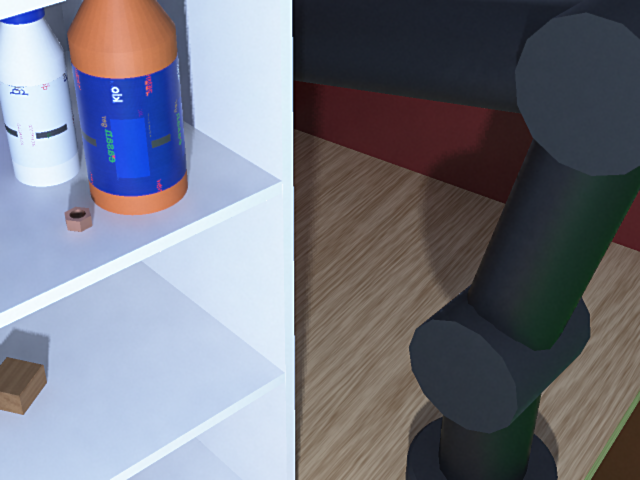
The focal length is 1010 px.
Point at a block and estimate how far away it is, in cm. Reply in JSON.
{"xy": [20, 384], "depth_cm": 77.6}
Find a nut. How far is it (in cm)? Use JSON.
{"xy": [78, 219], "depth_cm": 65.6}
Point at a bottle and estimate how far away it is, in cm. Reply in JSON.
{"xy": [36, 101], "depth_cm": 66.6}
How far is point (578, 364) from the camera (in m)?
1.11
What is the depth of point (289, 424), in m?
0.86
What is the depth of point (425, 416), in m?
1.05
